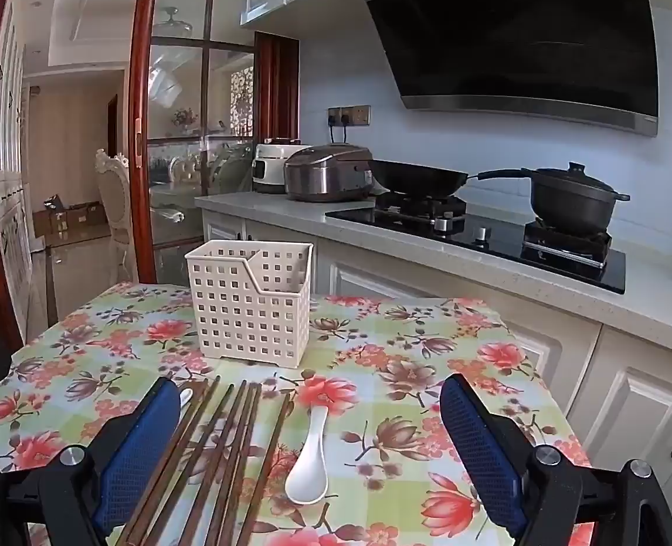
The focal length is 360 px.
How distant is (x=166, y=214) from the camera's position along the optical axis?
5.129 feet

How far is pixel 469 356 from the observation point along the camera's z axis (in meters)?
0.502

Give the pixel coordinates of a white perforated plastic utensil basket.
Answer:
[250,304]

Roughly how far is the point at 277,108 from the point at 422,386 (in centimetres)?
172.5

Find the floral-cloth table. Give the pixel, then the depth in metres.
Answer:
(426, 356), 0.499 metres

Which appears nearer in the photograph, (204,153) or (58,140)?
(204,153)

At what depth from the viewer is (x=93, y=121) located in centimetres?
452.8

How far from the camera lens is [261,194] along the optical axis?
158.7cm

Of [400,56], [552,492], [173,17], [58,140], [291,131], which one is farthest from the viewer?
[58,140]

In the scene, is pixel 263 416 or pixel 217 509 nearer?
pixel 217 509

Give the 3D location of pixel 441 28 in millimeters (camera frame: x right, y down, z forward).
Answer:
(339, -754, 900)

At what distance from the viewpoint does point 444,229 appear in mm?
814

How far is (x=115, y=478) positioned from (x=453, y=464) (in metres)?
0.325

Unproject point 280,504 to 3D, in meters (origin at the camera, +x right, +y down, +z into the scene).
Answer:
(-0.044, 0.196, 0.260)

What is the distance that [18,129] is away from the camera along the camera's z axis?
227.4 centimetres

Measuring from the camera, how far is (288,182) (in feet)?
4.365

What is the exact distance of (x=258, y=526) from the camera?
0.234 metres

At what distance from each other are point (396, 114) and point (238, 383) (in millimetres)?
1289

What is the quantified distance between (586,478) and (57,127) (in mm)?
6338
